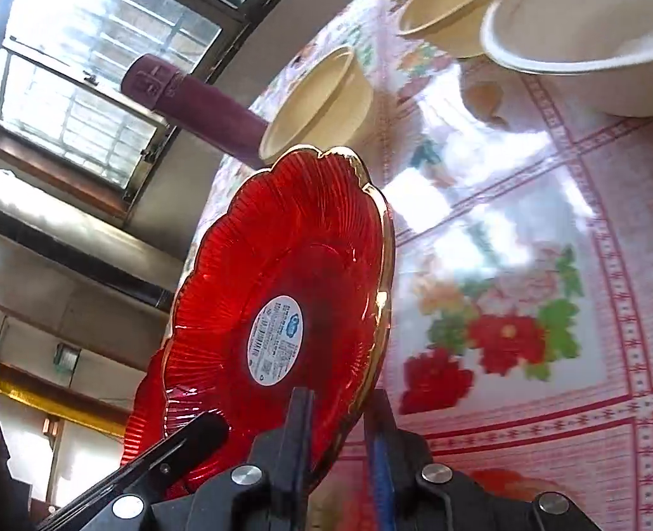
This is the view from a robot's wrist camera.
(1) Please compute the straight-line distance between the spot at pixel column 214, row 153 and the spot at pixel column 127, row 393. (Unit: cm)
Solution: The distance is about 138 cm.
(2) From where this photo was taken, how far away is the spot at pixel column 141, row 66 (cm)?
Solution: 36 cm.
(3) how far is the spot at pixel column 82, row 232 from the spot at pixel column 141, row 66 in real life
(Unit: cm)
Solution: Straight line: 176 cm.
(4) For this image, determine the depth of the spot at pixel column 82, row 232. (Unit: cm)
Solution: The depth is 175 cm.
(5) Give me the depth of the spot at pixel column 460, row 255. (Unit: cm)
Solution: About 18 cm from the camera.
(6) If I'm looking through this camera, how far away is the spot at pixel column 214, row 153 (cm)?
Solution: 170 cm or so.
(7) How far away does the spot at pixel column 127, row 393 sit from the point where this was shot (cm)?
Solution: I'd say 191 cm.
